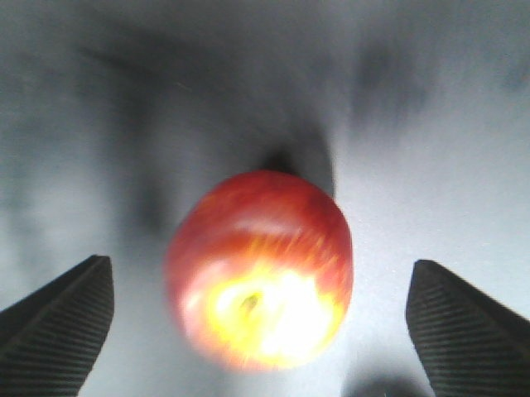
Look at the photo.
- How far forward is the apple located at (260, 260), measured from the fingertips along where the gripper points? In inches, please.
- 1.0 inches.
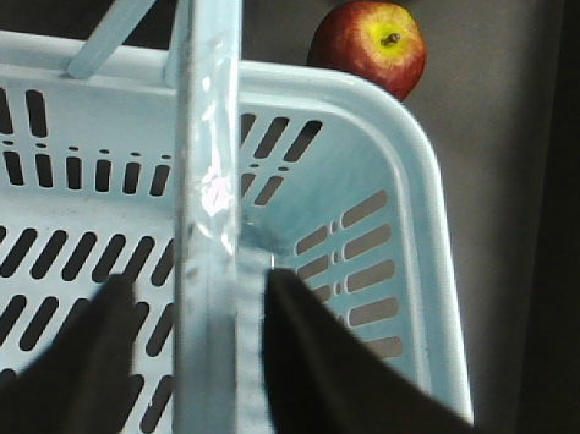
- How far forward is the basket located at (7, 169), measured from the fingertips along where the gripper points? In inches, please.
- 8.8 inches.
